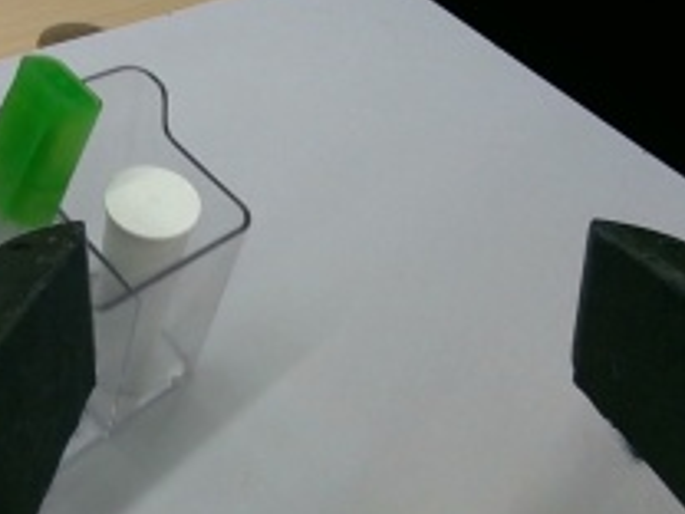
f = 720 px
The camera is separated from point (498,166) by 41.9cm.
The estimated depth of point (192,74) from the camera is 38.4cm.
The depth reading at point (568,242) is 39.5cm.
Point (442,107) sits 44.1cm from the camera.
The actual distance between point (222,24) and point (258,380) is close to 24.1cm.
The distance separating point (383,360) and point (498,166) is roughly 16.8cm.
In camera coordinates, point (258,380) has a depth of 27.7cm.
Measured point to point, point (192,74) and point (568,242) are 22.3cm apart.
